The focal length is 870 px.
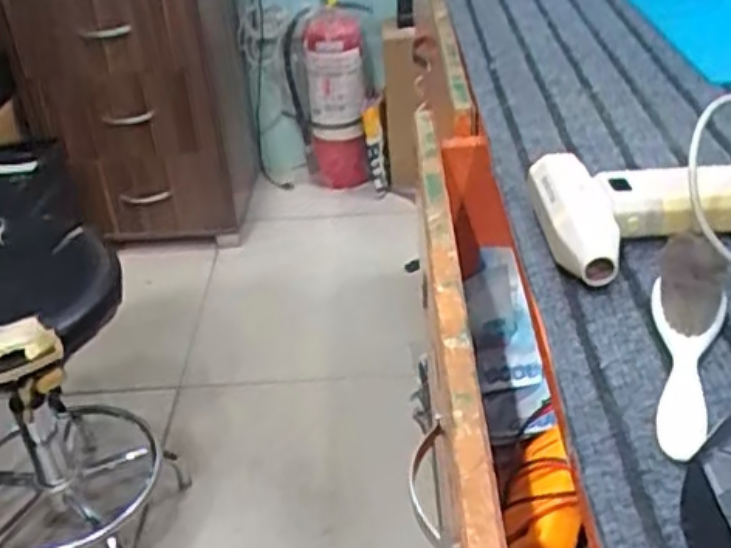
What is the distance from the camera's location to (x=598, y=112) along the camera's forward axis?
0.67 m

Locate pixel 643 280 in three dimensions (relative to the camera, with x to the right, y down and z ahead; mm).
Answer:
(153, 4, 479)

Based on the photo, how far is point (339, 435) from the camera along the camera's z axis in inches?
59.78

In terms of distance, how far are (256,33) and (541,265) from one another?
5.911 ft

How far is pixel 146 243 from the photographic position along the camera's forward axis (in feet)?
7.06

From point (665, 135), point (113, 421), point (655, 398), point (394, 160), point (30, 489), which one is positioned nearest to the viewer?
point (655, 398)

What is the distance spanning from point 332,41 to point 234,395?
86.8 centimetres

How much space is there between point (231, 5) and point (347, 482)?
1.14 m

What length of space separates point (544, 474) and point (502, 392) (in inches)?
5.02

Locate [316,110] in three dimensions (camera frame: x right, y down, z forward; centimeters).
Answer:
(-11.9, -39.7, 212.4)

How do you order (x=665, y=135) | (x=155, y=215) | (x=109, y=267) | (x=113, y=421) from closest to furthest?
(x=665, y=135) → (x=109, y=267) → (x=113, y=421) → (x=155, y=215)

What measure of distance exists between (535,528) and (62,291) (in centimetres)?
82.5

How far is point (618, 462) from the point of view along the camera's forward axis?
0.37m

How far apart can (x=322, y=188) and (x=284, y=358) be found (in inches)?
27.82

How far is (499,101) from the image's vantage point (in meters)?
0.69

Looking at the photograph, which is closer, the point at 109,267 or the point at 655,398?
the point at 655,398

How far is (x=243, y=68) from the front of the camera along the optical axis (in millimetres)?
2265

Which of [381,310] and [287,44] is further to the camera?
[287,44]

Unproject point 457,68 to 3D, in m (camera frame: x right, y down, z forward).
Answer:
(0.082, -0.182, 0.773)

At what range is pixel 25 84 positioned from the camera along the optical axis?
2.02 m

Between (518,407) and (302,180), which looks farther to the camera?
(302,180)

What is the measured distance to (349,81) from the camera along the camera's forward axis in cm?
207.2

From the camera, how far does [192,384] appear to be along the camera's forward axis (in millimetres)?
1699
